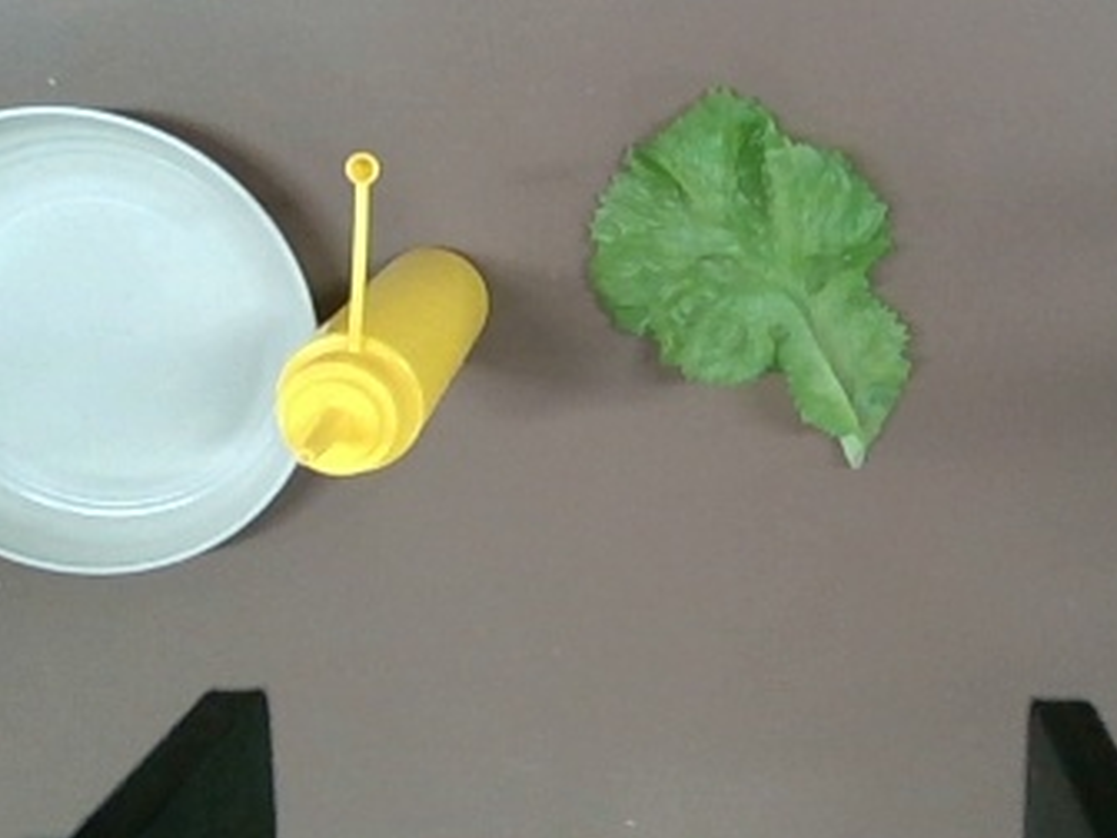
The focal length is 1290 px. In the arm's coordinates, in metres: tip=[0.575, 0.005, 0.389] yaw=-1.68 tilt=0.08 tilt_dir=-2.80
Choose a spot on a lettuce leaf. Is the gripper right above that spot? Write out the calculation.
Lettuce leaf: pixel (743, 237)
Going straight down, the gripper lands at: (678, 235)
Offset right in the picture ≈ 0.026 m
Offset up in the picture ≈ -0.001 m
Picture right, in the arm's axes = (cos(yaw), sin(yaw)) = (cos(-1.68), sin(-1.68)) = (-0.109, -0.994)
Picture up, in the arm's axes = (-sin(yaw), cos(yaw)) = (0.994, -0.109)
Move = offset right × picture right + offset up × picture up = 0.026 × (-0.109, -0.994) + (-0.001) × (0.994, -0.109) = (-0.004, -0.026) m
Goal = tip + move = (0.575, 0.005) + (-0.004, -0.026) = (0.571, -0.021) m
Distance to move = √((-0.004)² + (-0.026)²) = 0.026 m
Lined up (within 0.02 m)? 0.026 ≥ 0.02, so no
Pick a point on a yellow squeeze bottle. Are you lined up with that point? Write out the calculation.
Yellow squeeze bottle: pixel (364, 387)
Going straight down, the gripper lands at: (678, 235)
Offset right in the picture ≈ -0.098 m
Offset up in the picture ≈ -0.024 m
Picture right, in the arm's axes = (cos(yaw), sin(yaw)) = (cos(-1.68), sin(-1.68)) = (-0.109, -0.994)
Picture up, in the arm's axes = (-sin(yaw), cos(yaw)) = (0.994, -0.109)
Move = offset right × picture right + offset up × picture up = -0.098 × (-0.109, -0.994) + (-0.024) × (0.994, -0.109) = (-0.013, 0.100) m
Goal = tip + move = (0.575, 0.005) + (-0.013, 0.100) = (0.562, 0.105) m
Distance to move = √((-0.013)² + 0.100²) = 0.101 m
Lined up (within 0.02 m)? 0.101 ≥ 0.02, so no
